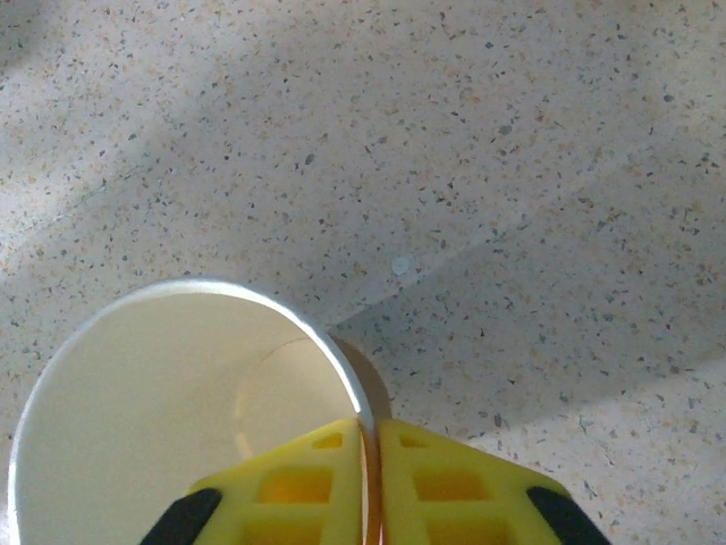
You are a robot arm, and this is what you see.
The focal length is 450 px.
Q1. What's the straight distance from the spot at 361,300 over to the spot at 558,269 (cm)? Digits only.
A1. 8.0

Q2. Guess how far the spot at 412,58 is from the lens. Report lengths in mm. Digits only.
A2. 196

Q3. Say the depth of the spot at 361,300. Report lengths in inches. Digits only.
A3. 7.4

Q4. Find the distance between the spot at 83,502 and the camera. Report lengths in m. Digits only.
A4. 0.113

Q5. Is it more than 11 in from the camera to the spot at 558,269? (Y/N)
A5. N

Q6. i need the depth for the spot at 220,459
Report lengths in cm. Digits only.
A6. 16.3

